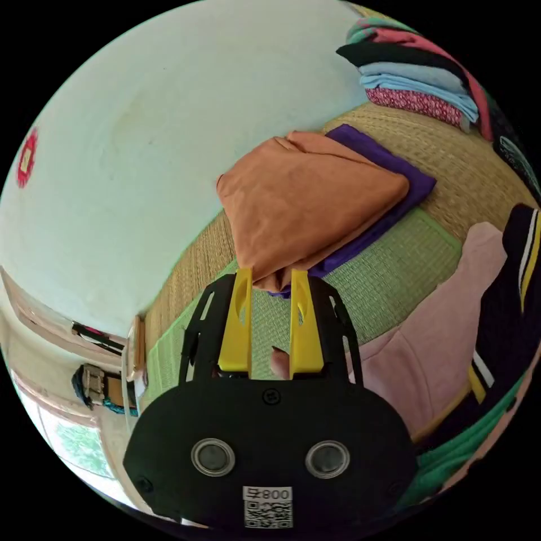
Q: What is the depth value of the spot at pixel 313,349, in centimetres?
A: 6.6 cm.
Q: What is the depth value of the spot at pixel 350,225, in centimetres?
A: 22.0 cm.
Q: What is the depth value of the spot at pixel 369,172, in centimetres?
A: 21.9 cm.
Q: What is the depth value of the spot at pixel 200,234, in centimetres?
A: 60.5 cm.
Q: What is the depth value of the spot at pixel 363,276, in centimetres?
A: 21.3 cm.
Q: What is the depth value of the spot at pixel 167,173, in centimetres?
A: 39.7 cm.
